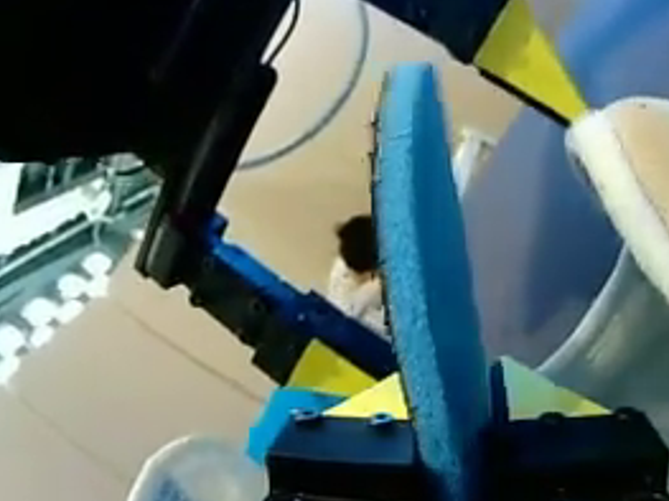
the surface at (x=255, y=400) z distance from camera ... 263 cm
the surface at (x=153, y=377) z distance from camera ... 249 cm
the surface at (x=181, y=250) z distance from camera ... 17 cm
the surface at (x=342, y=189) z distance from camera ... 251 cm
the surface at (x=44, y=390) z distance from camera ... 216 cm
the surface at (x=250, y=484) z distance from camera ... 14 cm
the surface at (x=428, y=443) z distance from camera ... 8 cm
